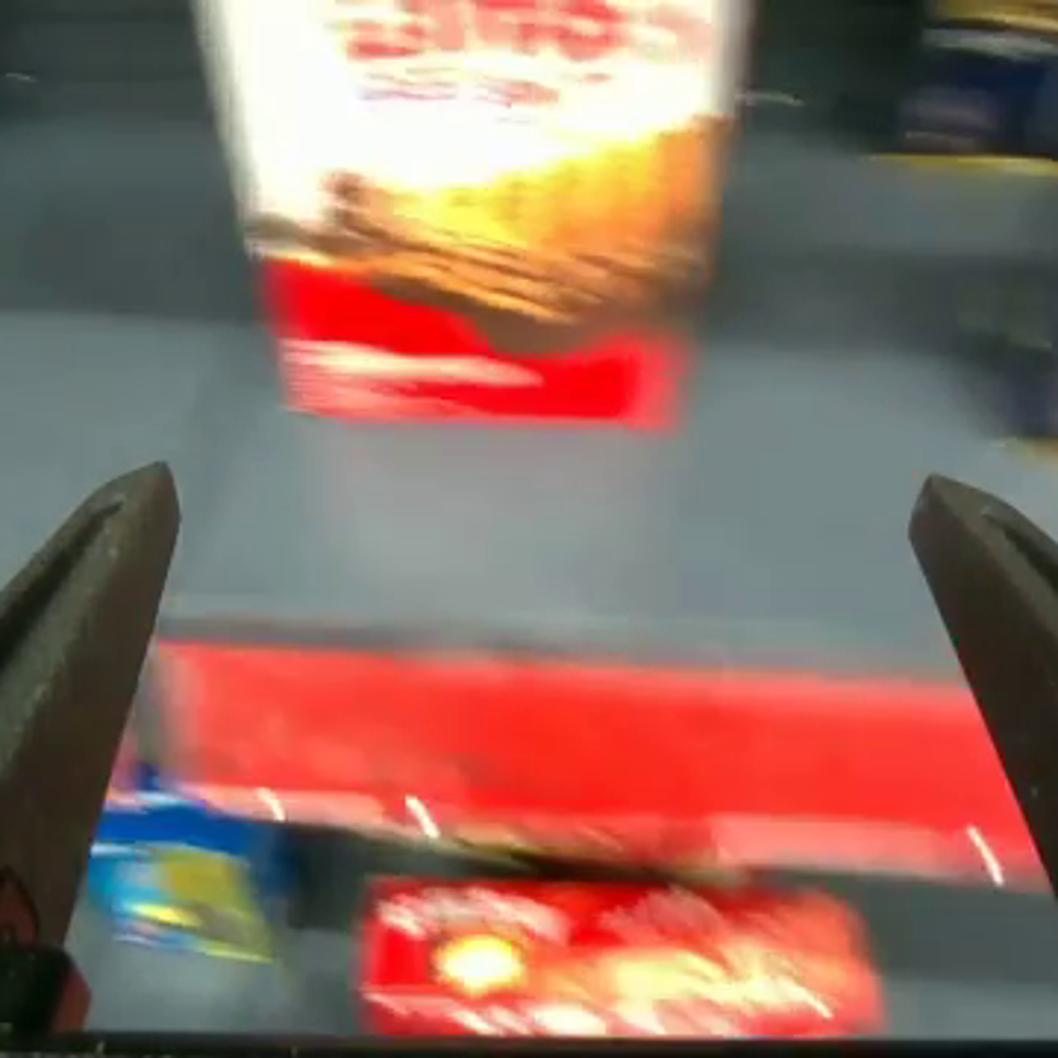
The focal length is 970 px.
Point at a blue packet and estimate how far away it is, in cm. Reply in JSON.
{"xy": [183, 880], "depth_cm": 50.8}
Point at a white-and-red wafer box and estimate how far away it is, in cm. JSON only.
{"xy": [474, 192], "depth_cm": 22.4}
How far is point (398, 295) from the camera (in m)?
0.24
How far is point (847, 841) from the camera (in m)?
0.22
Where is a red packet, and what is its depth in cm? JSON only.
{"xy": [621, 956], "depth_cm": 46.1}
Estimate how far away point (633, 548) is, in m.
0.24
